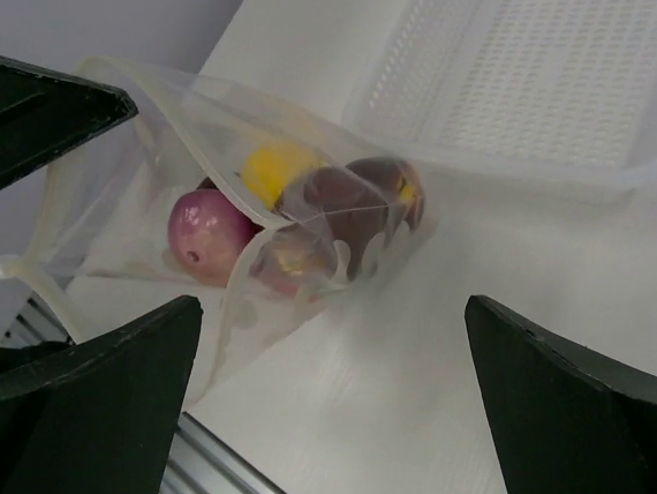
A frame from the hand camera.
What is the direct line distance between the spot at <332, 60> and the spot at <60, 66>? Give it in cm. Tell me briefly. Answer: Around 41.0 cm, point to point.
Of the spot at <346, 60> and the spot at <635, 126>, is the latter farther from the camera? Reply YES or NO. Answer: NO.
What's the distance between the spot at <250, 66> and the spot at <346, 60>? Give it in cm. Tell me briefly. Answer: roughly 17.9 cm
depth of the spot at <60, 66>
Give it in cm. Tell me briefly. Answer: The camera is 67.5 cm from the spot at <60, 66>.
Compare the depth of the spot at <250, 66> and the spot at <342, 372>. Which is farther? Tell me briefly. Answer: I'd go with the spot at <250, 66>.
How far into the scene is the spot at <637, 163>, counting from the camera? Give it in cm. Tell me briefly. Answer: Around 36.0 cm.
From the camera, how far is the spot at <332, 60>? Give it in cm. Tell me briefly. Answer: It's 60.9 cm away.
